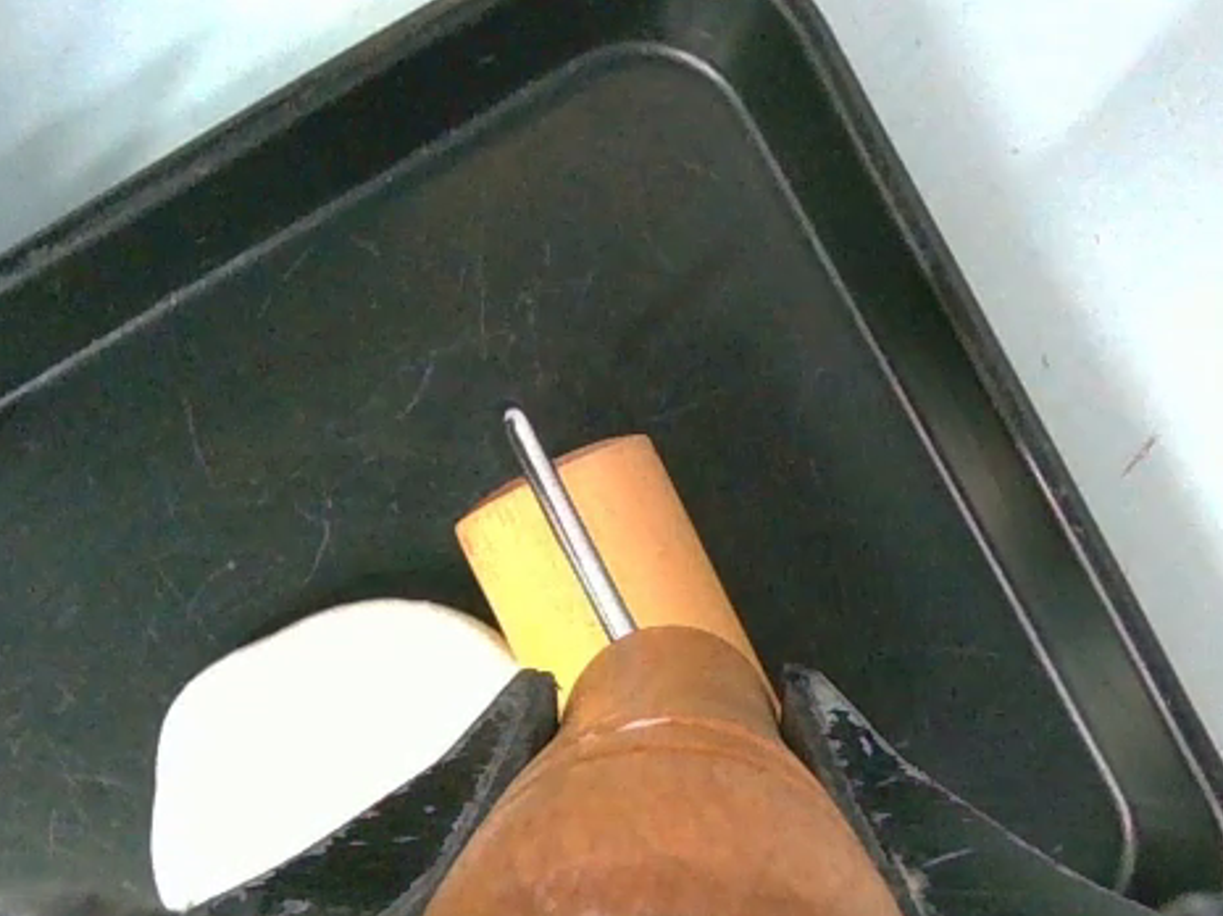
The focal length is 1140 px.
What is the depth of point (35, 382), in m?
0.228
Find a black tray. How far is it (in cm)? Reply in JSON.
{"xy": [572, 211], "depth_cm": 22.8}
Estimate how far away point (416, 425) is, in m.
0.231
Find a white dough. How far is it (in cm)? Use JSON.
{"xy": [330, 706], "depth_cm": 22.3}
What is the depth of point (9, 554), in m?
0.230
